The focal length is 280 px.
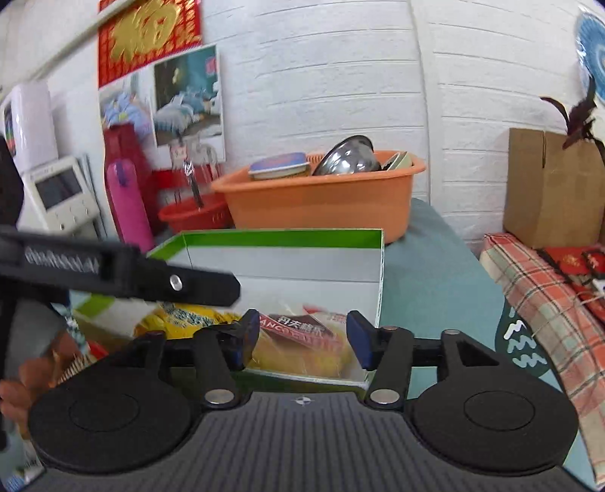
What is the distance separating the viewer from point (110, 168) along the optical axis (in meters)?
0.45

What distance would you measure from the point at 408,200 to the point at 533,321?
0.29 meters

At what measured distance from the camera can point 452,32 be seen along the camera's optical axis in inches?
16.58

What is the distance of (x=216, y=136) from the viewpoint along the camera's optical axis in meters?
0.57

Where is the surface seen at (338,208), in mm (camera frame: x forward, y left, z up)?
(367, -45, 49)

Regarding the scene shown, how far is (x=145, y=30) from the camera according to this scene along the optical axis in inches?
18.90

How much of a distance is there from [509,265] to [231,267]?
501mm

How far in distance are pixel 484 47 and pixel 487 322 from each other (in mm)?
600

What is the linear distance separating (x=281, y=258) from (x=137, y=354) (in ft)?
0.91

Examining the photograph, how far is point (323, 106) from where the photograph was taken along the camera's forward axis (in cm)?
54.8

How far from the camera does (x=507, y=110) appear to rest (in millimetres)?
471

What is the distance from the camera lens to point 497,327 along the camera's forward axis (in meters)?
0.22

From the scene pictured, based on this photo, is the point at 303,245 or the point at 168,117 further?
the point at 168,117

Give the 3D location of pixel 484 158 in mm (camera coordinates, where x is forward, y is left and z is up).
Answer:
(533, -414, 201)

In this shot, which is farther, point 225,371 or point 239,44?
point 239,44

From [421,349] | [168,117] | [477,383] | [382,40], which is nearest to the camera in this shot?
[477,383]

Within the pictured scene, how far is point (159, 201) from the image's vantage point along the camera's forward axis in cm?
62.9

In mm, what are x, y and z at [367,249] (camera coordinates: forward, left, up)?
(310, -70, -4)

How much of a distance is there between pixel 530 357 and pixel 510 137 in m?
0.55

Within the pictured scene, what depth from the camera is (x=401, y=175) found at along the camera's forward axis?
1.082 ft

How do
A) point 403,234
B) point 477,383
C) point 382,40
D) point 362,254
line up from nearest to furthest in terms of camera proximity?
point 477,383
point 362,254
point 403,234
point 382,40

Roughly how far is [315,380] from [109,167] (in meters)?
0.56

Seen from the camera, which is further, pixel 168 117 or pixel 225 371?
pixel 168 117
